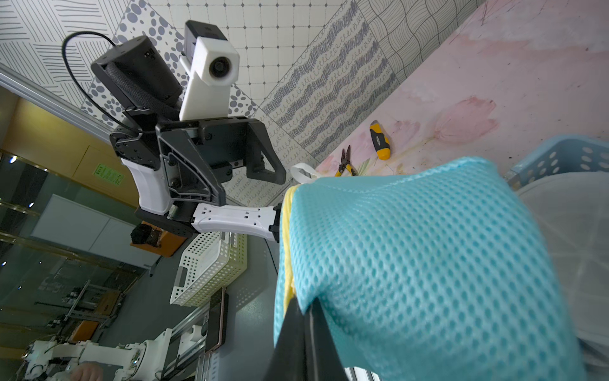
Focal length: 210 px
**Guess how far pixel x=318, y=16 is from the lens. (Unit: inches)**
21.3 in.

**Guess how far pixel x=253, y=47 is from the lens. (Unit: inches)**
21.7 in.

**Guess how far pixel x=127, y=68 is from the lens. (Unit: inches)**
8.6 in.

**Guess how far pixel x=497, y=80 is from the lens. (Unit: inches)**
16.9 in.

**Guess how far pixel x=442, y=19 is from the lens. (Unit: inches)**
23.7 in.

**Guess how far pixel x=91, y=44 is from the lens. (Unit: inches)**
19.4 in.

